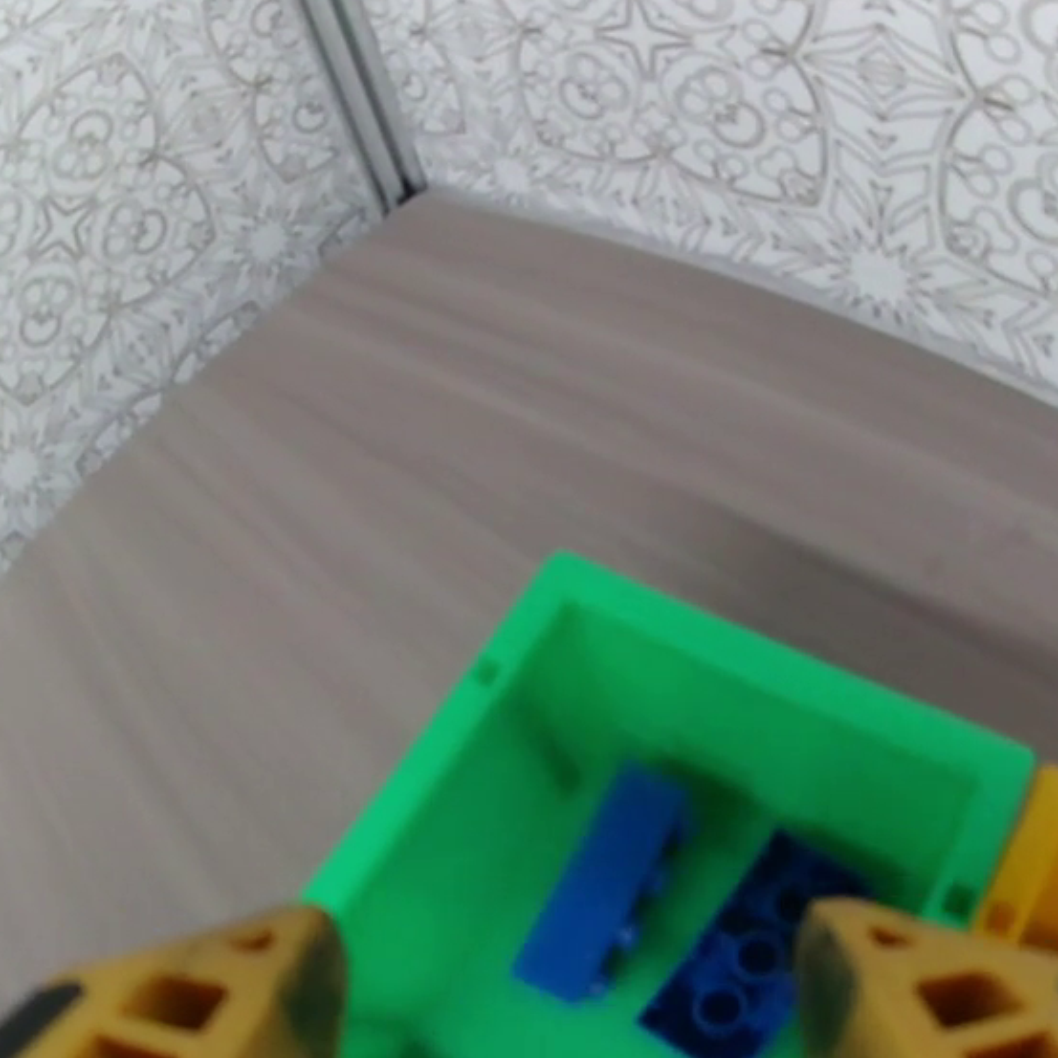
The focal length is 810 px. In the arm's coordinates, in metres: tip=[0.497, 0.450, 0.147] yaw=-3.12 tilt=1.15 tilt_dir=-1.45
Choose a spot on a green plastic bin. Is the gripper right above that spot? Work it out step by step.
Green plastic bin: at (603, 672)
Going straight down, the gripper lands at: (687, 1014)
Gap right in the picture ≈ -0.013 m
Gap up in the picture ≈ 0.084 m
Picture right, in the arm's axes = (cos(yaw), sin(yaw)) = (cos(-3.12), sin(-3.12)) = (-1.000, -0.022)
Picture up, in the arm's axes = (-sin(yaw), cos(yaw)) = (0.022, -1.000)
Move = gap right × picture right + gap up × picture up = -0.013 × (-1.000, -0.022) + 0.084 × (0.022, -1.000) = (0.015, -0.084) m
Goal = tip + move = (0.497, 0.450) + (0.015, -0.084) = (0.512, 0.366) m
Length of the move = √(0.015² + (-0.084)²) = 0.085 m
Lined up (within 0.02 m)? 0.085 ≥ 0.02, so no
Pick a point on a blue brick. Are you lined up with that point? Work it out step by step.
Blue brick: at (588, 923)
Going straight down, the gripper lands at: (687, 1014)
Gap right in the picture ≈ -0.021 m
Gap up in the picture ≈ 0.024 m
Picture right, in the arm's axes = (cos(yaw), sin(yaw)) = (cos(-3.12), sin(-3.12)) = (-1.000, -0.022)
Picture up, in the arm's axes = (-sin(yaw), cos(yaw)) = (0.022, -1.000)
Move = gap right × picture right + gap up × picture up = -0.021 × (-1.000, -0.022) + 0.024 × (0.022, -1.000) = (0.022, -0.024) m
Goal = tip + move = (0.497, 0.450) + (0.022, -0.024) = (0.519, 0.426) m
Length of the move = √(0.022² + (-0.024)²) = 0.033 m
Lined up (within 0.02 m)? 0.033 ≥ 0.02, so no
